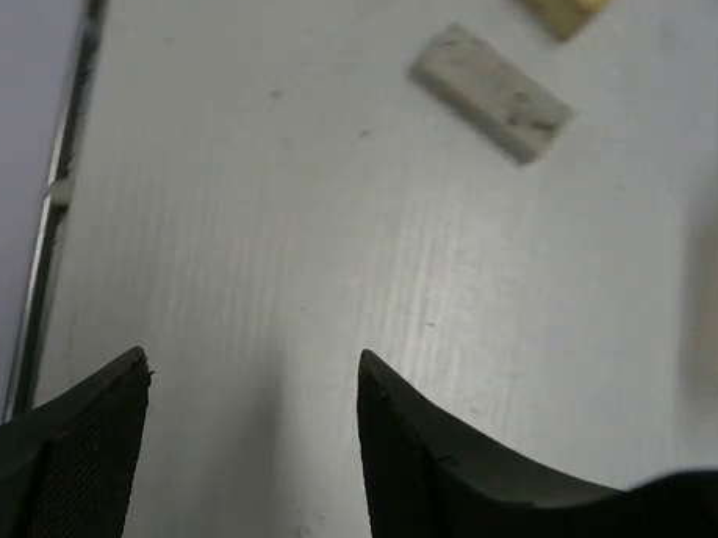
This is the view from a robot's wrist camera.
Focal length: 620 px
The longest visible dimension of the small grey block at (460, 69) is 0.053 m.
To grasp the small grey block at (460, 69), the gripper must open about 0.023 m.
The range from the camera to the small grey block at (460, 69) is 0.213 m.
